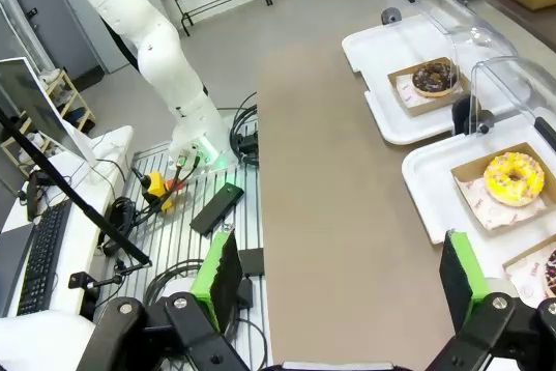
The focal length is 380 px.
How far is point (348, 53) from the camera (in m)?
0.926
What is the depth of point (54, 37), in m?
3.509
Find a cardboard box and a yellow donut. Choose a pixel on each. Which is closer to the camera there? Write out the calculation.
Cardboard box: at (412, 110), depth ~ 70.2 cm
Yellow donut: at (513, 175), depth ~ 52.5 cm
Compare the depths: 52.5 < 70.2
Closer: yellow donut
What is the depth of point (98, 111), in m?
3.267
